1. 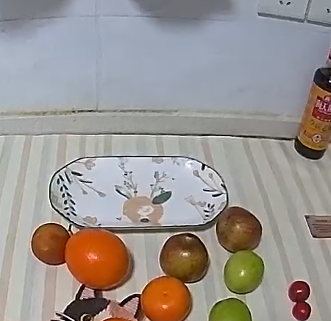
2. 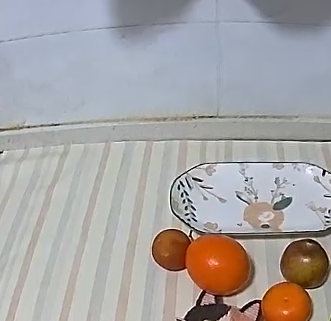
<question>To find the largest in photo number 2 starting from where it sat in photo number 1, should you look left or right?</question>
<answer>right</answer>
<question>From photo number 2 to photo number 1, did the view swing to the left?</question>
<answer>no</answer>
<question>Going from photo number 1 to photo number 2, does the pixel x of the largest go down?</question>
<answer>no</answer>
